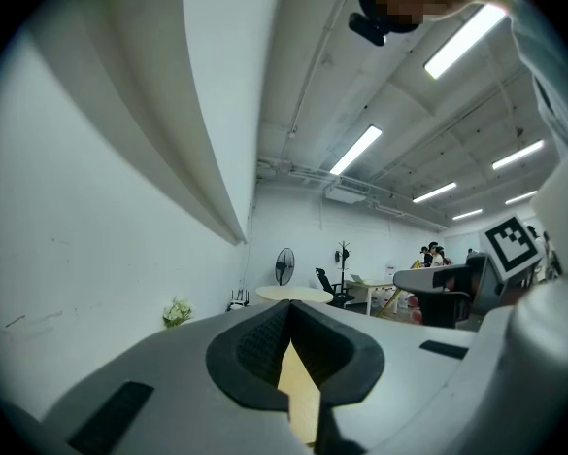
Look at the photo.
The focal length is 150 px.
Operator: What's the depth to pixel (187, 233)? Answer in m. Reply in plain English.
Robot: Depth: 0.65 m.
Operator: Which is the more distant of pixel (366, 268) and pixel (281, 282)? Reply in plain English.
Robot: Pixel (366, 268), it's more distant.
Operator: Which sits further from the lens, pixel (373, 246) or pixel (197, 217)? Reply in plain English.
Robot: That's pixel (373, 246).
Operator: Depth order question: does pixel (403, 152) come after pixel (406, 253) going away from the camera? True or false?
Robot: false
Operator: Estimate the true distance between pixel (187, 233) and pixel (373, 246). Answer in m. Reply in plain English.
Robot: About 4.58 m.
